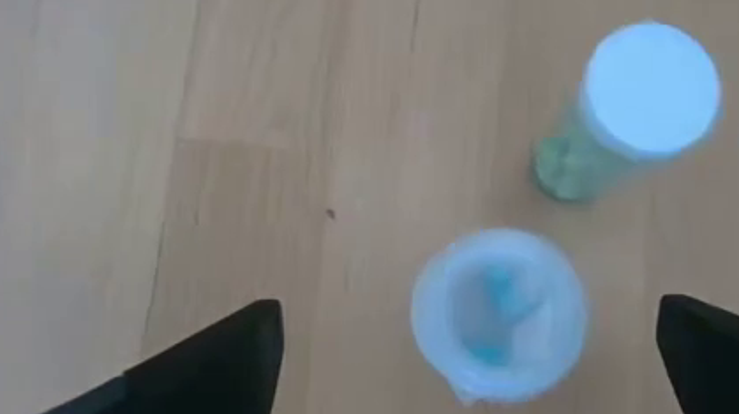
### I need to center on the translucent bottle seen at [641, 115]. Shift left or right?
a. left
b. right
b. right

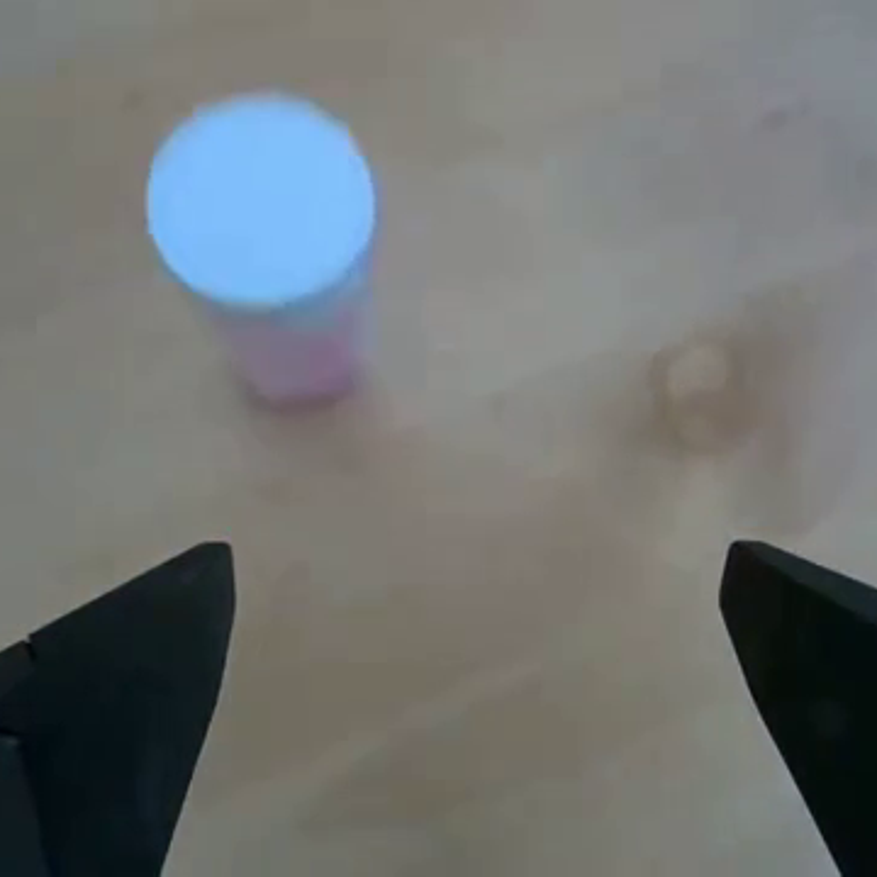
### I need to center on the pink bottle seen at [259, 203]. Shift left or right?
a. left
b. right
a. left

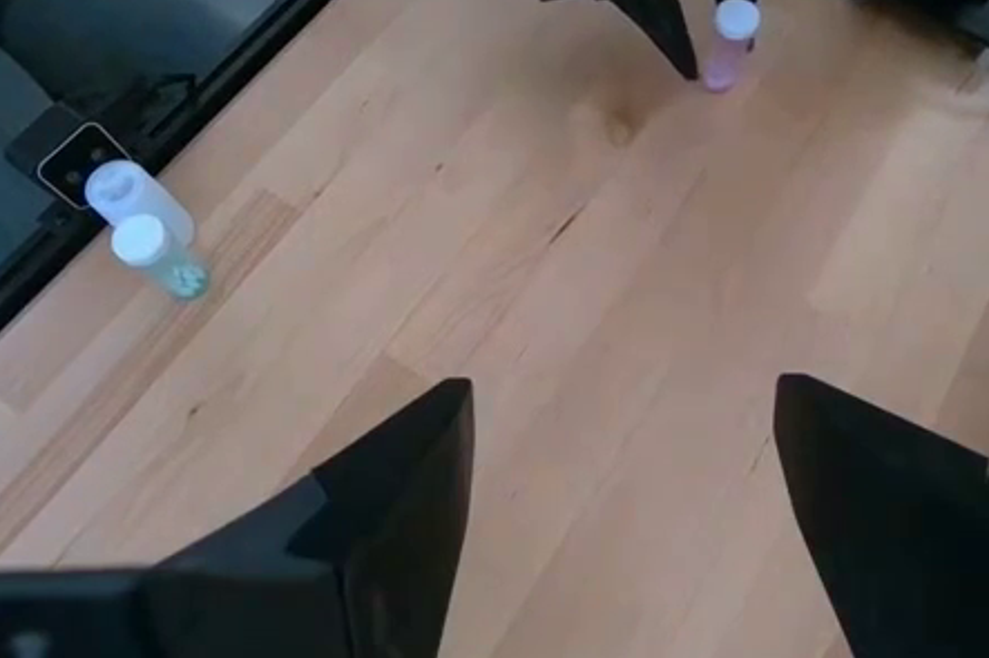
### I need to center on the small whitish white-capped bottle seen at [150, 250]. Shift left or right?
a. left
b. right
a. left

